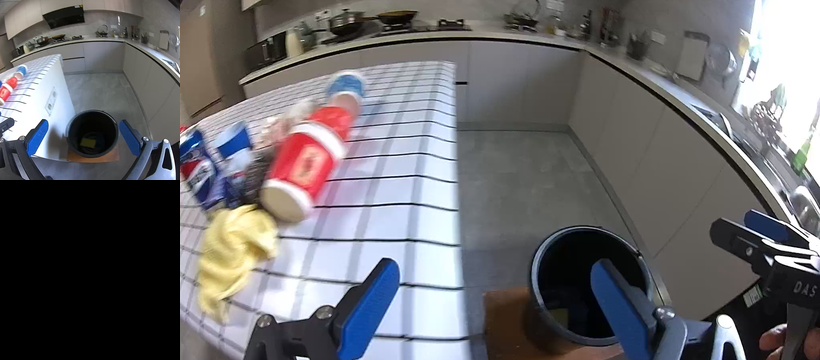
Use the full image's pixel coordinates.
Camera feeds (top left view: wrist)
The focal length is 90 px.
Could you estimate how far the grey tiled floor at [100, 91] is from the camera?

56.8 inches.

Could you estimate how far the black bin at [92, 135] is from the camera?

20.5 inches.

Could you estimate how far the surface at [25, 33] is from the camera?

57.1 inches.

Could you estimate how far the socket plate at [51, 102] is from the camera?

18.7 inches.

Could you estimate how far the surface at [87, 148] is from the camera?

17.6 inches.

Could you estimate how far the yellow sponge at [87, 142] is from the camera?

18.5 inches.

